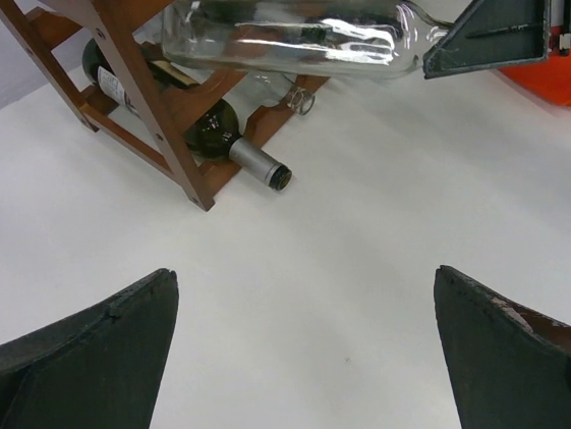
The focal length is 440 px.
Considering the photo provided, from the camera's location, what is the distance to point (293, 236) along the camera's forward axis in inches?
18.65

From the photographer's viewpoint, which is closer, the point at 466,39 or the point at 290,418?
the point at 466,39

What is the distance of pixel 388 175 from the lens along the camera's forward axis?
497mm

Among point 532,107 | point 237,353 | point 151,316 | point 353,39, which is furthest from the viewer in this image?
point 532,107

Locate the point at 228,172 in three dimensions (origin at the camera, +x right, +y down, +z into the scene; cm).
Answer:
(-6.4, -4.8, 51.0)

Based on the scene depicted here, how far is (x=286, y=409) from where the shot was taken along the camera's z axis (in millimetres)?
390

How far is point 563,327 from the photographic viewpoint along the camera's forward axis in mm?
89

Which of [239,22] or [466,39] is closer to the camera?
[466,39]

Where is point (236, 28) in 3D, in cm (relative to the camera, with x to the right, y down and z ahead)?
(-3.9, -15.2, 36.3)

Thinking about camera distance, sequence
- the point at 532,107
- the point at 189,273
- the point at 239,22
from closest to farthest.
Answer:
the point at 239,22, the point at 189,273, the point at 532,107

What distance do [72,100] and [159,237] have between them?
204 millimetres

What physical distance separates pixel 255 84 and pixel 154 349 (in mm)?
460

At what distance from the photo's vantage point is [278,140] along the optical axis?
541mm

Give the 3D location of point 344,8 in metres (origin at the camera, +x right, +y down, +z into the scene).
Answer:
(0.044, -0.153, 0.326)

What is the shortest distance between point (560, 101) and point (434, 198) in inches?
8.07

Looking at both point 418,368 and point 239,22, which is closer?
point 239,22

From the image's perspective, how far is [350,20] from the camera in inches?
12.77

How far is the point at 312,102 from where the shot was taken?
0.533 m

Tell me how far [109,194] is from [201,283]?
17.0cm

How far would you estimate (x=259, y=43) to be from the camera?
357 mm

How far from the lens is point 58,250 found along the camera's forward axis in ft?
1.644

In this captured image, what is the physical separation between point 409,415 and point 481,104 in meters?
0.373

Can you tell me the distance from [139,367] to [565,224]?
46.6 cm
